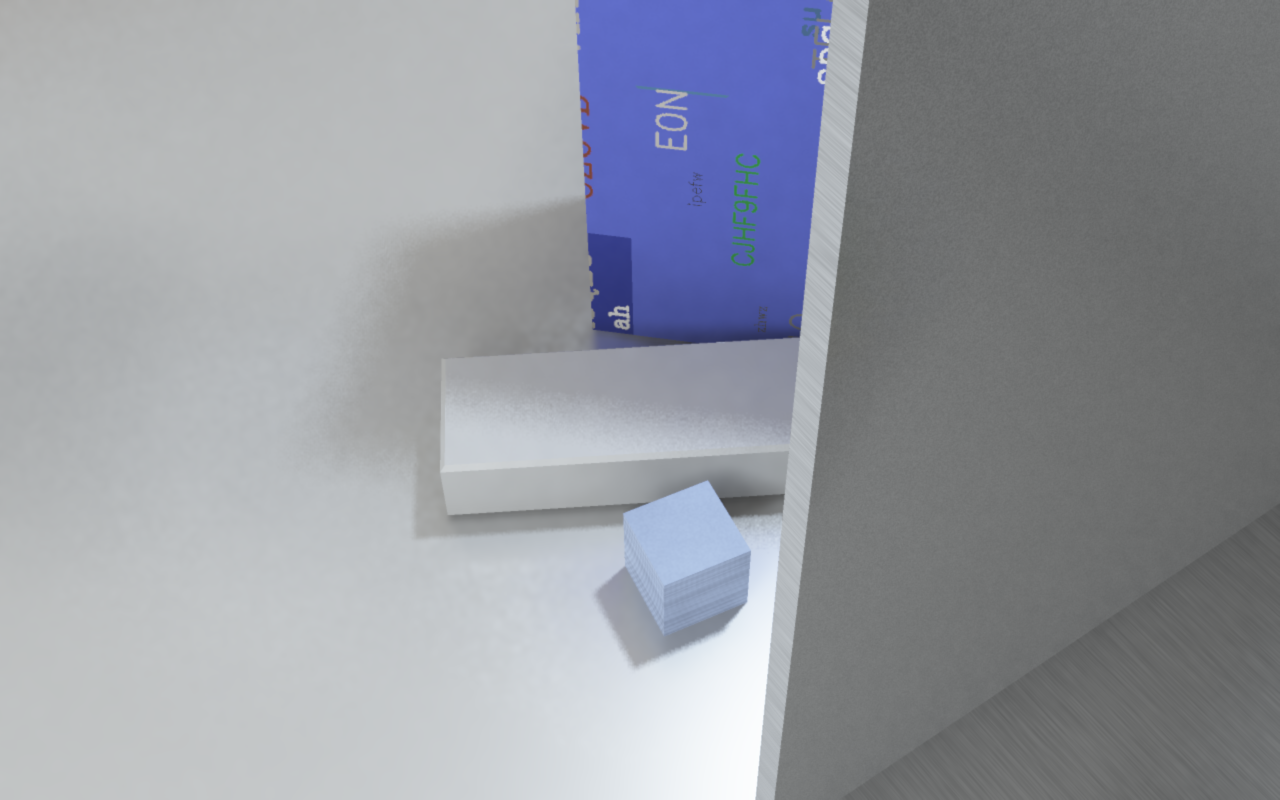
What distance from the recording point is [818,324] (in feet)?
0.796

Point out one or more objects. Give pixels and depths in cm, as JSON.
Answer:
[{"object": "block", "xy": [615, 424], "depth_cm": 44.5}]

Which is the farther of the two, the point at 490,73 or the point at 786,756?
the point at 490,73

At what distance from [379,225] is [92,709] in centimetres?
18.5

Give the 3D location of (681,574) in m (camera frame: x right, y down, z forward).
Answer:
(0.011, 0.045, 0.411)

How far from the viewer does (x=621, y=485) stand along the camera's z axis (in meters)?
0.447

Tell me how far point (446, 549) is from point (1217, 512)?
0.674 ft

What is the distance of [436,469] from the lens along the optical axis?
464 millimetres

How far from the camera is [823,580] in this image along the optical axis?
0.982ft

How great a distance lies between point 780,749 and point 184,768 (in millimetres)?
158

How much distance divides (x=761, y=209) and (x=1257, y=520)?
6.32 inches

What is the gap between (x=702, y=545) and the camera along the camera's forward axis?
0.416 meters

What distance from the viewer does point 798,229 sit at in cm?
44.8

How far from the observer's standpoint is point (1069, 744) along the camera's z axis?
1.312 ft

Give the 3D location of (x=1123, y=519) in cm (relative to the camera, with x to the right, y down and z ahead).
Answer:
(11.3, 2.8, 37.7)

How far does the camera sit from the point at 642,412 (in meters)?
0.447

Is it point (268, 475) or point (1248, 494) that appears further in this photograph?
point (268, 475)

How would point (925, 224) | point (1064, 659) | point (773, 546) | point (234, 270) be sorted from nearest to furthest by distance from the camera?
point (925, 224) < point (1064, 659) < point (773, 546) < point (234, 270)
